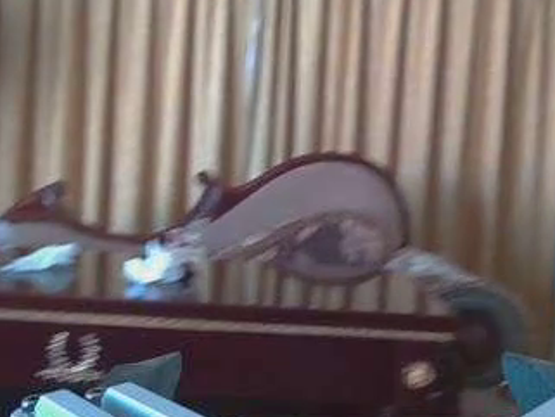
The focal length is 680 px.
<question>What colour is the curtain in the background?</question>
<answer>The curtain is beige-tan.</answer>
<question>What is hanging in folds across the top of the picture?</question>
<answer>A curtain</answer>
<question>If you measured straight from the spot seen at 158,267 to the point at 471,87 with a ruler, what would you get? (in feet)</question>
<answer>8</answer>
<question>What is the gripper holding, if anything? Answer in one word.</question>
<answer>Nothing</answer>
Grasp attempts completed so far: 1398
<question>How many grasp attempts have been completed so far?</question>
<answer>So far, 1398 grasp attempts have been completed.</answer>
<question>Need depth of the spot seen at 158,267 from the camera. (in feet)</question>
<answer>4</answer>
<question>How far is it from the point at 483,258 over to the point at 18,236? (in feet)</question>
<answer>7</answer>
